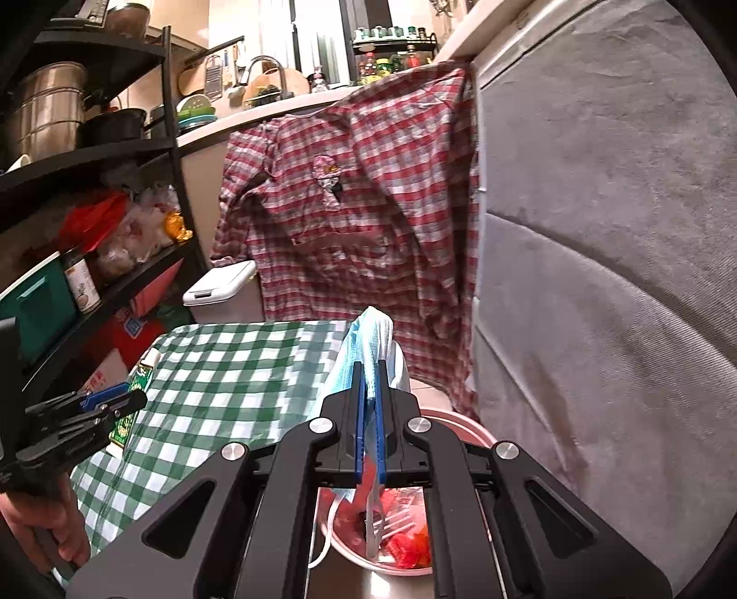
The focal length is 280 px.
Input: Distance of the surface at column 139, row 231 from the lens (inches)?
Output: 26 in
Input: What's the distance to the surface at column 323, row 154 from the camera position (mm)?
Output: 638 mm
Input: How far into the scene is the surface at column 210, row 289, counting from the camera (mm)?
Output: 711 mm
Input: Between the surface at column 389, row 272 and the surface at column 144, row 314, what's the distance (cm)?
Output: 71 cm
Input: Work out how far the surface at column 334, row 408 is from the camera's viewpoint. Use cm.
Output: 9 cm
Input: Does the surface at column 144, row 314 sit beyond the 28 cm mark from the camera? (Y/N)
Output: Y
